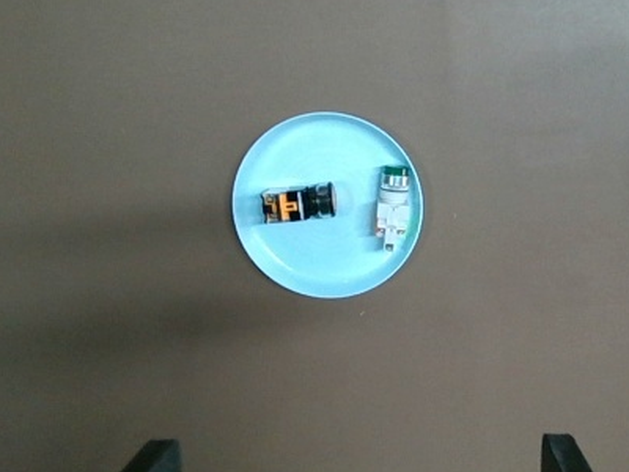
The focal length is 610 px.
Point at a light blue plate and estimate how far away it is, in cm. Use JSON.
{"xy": [331, 258], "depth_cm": 61.8}
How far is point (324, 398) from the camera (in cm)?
65.9
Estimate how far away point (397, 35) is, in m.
0.574
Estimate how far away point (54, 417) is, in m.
0.661
